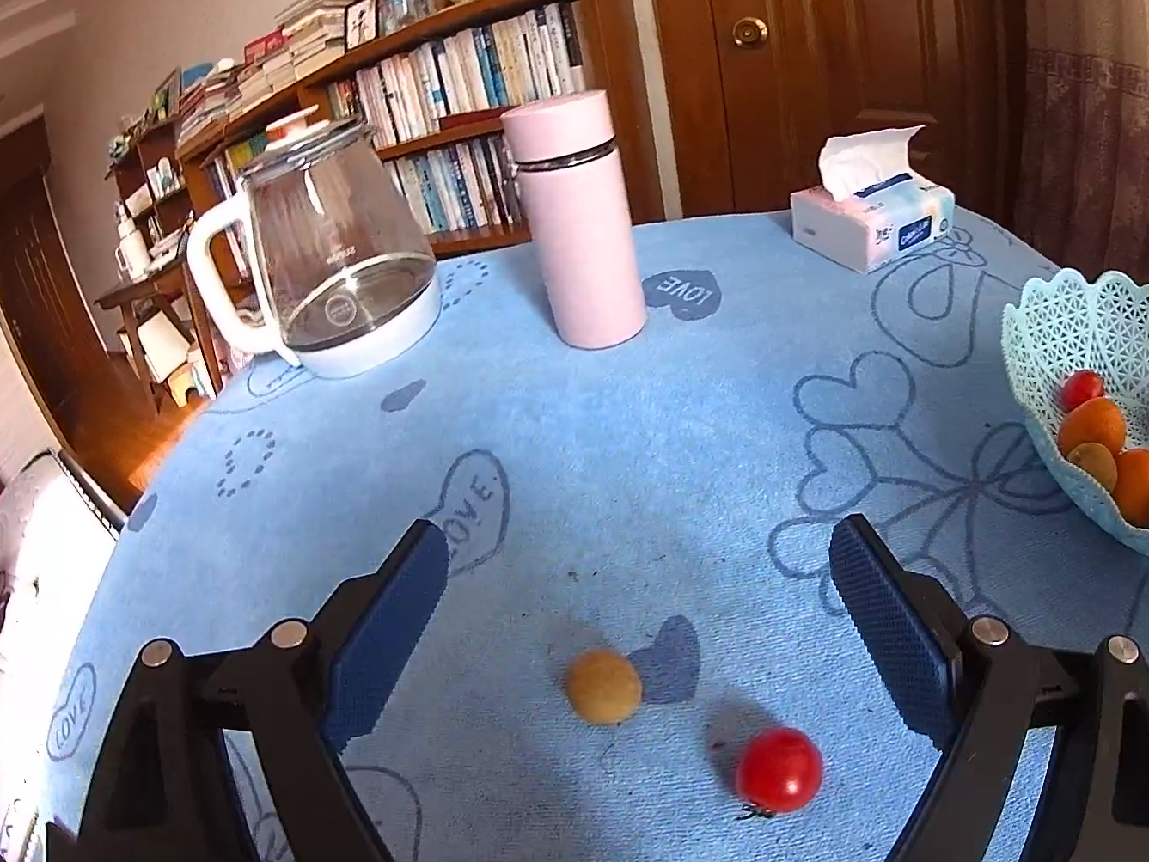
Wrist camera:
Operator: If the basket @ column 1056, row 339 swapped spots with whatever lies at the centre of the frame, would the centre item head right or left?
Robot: Right.
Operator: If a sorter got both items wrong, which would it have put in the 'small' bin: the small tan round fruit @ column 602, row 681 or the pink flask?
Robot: The pink flask.
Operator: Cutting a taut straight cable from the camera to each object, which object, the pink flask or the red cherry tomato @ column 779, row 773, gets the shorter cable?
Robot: The red cherry tomato.
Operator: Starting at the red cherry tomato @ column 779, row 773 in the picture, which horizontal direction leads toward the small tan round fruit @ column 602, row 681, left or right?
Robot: Left.
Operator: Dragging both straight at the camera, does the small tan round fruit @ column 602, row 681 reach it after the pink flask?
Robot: No.
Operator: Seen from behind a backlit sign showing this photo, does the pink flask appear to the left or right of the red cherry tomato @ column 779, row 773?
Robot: Right.
